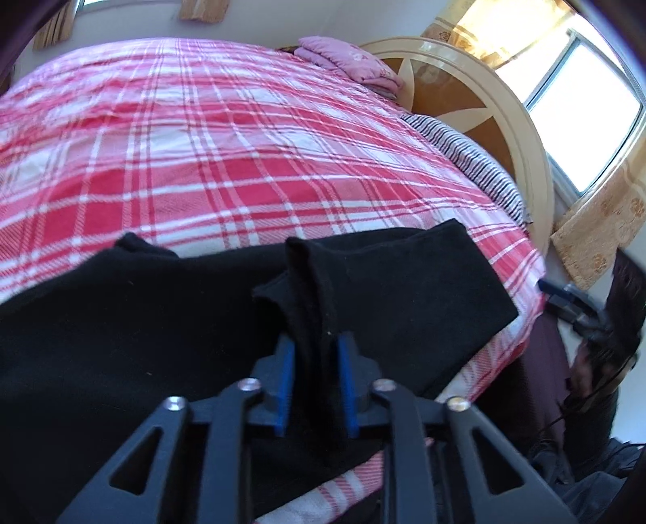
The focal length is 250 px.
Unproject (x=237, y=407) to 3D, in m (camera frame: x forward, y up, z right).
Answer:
(0.066, -0.041, -0.024)

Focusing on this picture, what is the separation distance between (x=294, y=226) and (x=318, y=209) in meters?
0.033

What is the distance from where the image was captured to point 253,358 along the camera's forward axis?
0.116m

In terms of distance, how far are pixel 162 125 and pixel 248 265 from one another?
205 millimetres

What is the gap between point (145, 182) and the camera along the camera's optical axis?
0.477ft

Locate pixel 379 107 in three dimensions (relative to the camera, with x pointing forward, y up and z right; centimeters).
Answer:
(65.2, 54.8, 20.8)

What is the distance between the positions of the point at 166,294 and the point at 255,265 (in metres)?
0.052

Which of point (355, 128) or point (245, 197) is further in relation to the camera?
point (355, 128)

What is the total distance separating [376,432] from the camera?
0.064 m

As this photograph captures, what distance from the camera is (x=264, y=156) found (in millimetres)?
220

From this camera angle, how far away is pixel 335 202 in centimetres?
21.7

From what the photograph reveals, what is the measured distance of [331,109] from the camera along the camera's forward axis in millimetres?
414

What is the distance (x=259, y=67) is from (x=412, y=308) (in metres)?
0.665

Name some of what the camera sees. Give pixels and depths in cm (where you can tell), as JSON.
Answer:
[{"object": "striped pillow", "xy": [468, 156], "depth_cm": 63.3}, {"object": "bed", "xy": [226, 133], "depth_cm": 22.1}, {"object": "arched headboard", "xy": [497, 105]}, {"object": "black pants", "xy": [404, 290], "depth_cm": 17.4}, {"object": "folded pink blanket", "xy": [347, 60]}]

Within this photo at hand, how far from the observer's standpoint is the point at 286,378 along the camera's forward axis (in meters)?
0.083

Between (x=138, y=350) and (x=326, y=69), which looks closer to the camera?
(x=138, y=350)

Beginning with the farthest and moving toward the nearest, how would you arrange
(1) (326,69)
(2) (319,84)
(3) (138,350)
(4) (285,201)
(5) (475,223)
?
(1) (326,69), (2) (319,84), (5) (475,223), (4) (285,201), (3) (138,350)

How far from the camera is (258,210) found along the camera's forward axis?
0.174 metres
